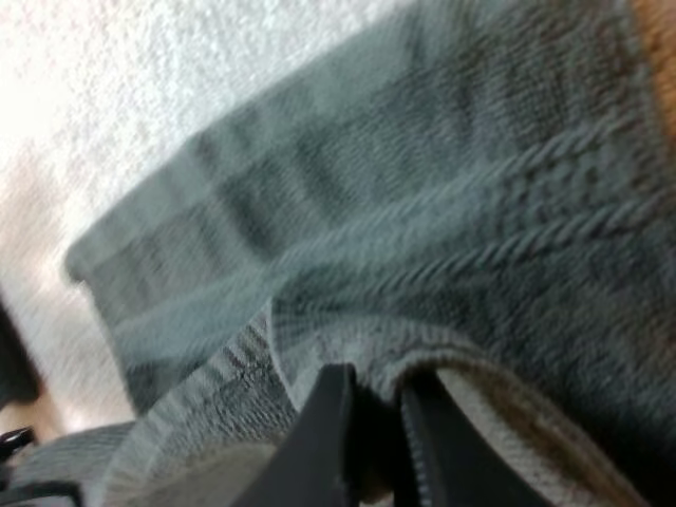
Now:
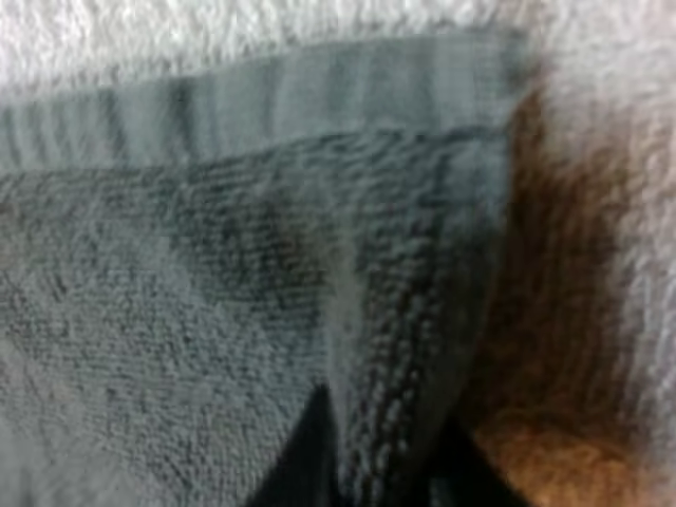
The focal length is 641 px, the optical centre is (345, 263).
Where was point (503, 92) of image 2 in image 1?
out of view
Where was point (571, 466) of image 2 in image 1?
out of view
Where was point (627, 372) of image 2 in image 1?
out of view
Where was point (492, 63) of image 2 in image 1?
out of view
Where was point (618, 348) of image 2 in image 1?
out of view
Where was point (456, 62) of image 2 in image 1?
out of view
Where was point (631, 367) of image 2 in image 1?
out of view
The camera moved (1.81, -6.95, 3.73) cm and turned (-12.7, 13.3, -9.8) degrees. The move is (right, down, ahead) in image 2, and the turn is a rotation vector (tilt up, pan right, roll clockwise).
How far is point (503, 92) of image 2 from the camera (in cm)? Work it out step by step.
In image 1: out of view, so can't triangulate
Depth by eye ≈ 8.9 cm
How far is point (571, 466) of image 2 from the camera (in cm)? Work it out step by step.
In image 1: out of view, so can't triangulate
Depth by eye ≈ 10.5 cm
